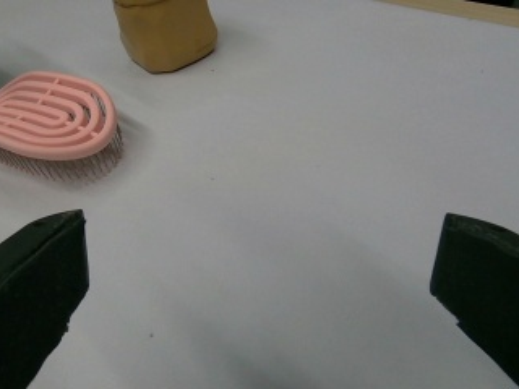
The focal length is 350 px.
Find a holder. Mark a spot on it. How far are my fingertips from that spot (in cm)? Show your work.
Where the fingertips would meet: pixel (251, 214), depth: about 11.2 cm
Holder: pixel (164, 28), depth: about 27.7 cm
Ahead = object depth - fingertip depth = 27.7 - 11.2 = 16.5 cm
Right of the fingertips: about -5.5 cm
Down from the fingertips: about -13.8 cm
Distance = sqrt(ahead^2 + right^2 + down^2) = sqrt(16.5^2 + (-5.5)^2 + (-13.8)^2) = 22.2 cm
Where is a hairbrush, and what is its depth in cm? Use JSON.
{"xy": [42, 109], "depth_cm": 23.6}
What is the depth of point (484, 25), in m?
0.30
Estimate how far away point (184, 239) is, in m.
0.19
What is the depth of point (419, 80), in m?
0.26
